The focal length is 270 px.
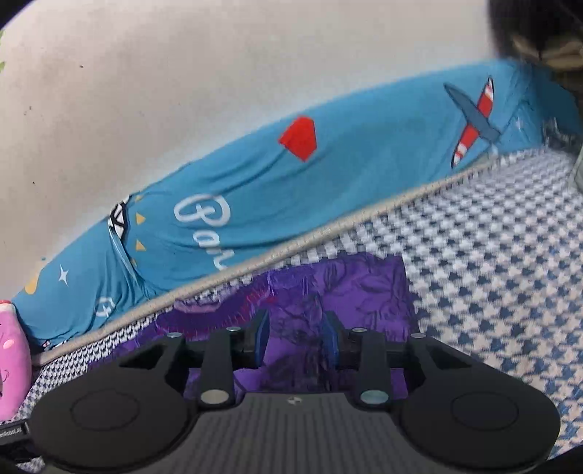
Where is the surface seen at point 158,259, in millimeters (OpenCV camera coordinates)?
(-222, 10, 410)

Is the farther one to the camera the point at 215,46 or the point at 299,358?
the point at 215,46

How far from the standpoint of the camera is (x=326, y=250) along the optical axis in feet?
1.198

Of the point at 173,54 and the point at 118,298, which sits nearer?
the point at 173,54

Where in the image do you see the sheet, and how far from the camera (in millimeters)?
(328, 175), 378 millimeters

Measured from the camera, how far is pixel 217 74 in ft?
1.219

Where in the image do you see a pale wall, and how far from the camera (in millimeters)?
(182, 73), 359 millimeters

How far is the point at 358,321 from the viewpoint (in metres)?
0.219

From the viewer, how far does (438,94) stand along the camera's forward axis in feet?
1.122

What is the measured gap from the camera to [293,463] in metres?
0.039

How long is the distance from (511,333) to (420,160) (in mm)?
289

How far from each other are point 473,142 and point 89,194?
0.729m

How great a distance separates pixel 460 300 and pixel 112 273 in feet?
1.732

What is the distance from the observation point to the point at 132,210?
396 millimetres

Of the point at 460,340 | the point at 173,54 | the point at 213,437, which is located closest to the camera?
the point at 213,437

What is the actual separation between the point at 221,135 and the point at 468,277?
421mm

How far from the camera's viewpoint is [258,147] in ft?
1.219

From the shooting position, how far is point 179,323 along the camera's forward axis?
1.048ft

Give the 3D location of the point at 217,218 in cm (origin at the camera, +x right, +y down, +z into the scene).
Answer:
(-11.4, -5.0, 39.3)
